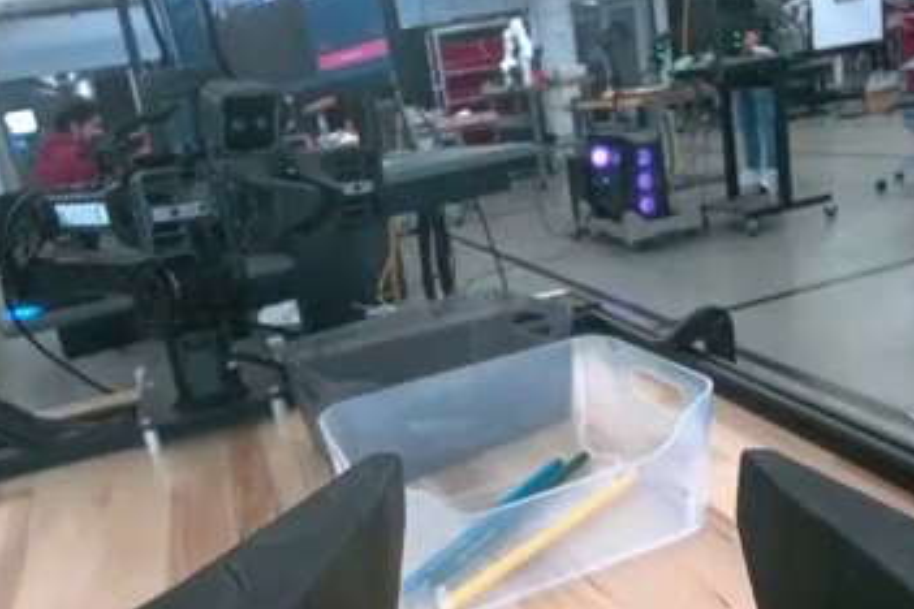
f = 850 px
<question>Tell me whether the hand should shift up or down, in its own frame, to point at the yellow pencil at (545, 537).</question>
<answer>Down.</answer>
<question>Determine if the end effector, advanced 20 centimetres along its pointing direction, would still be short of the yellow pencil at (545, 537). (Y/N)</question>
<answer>Y.</answer>
